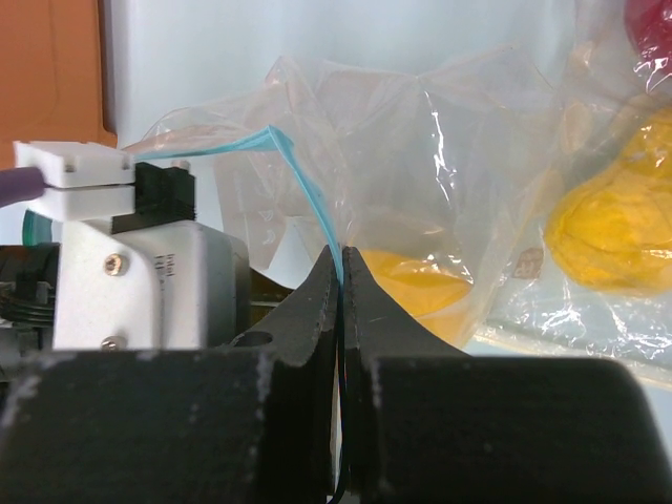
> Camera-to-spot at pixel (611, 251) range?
0.184 meters.
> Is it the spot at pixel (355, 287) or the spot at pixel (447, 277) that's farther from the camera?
The spot at pixel (447, 277).
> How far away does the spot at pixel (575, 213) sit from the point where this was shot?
0.195 meters.
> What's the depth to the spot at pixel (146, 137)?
0.389 meters.
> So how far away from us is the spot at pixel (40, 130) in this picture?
0.327 meters.
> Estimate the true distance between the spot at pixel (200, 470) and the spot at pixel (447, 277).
0.265 meters.
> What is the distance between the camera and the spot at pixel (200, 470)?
0.030 meters.
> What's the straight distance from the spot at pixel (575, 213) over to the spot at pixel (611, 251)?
0.023 meters.
